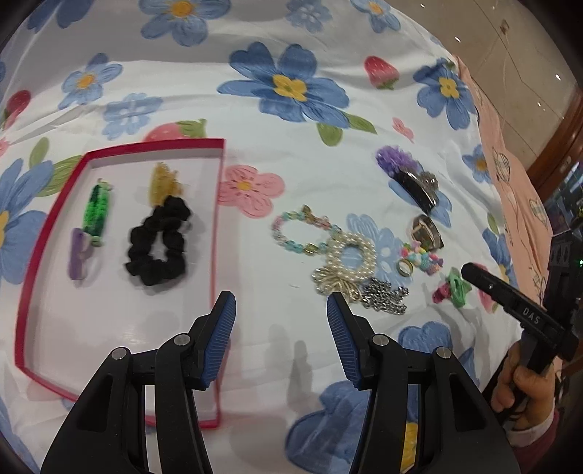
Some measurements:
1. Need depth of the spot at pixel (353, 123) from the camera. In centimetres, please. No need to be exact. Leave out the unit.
40
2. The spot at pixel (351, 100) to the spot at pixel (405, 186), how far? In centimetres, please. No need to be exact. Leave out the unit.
27
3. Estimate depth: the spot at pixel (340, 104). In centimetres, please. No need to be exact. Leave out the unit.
43
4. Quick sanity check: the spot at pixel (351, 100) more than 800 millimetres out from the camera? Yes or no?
No.
